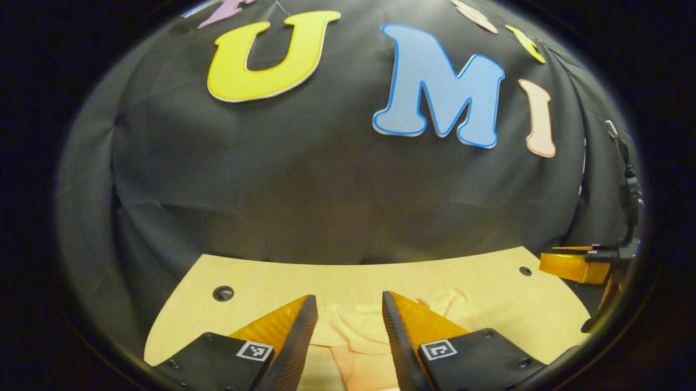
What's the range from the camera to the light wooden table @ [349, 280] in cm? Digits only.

44.5

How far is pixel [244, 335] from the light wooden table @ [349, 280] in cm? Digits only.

40.8

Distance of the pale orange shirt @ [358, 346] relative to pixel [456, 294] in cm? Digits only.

28.3

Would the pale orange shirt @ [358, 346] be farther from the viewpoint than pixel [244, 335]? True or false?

true

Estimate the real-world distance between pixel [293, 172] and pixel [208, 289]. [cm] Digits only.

39.6

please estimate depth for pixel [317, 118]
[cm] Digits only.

38.0

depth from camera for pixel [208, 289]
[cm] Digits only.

34.9

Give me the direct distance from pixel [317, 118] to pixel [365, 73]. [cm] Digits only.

15.6

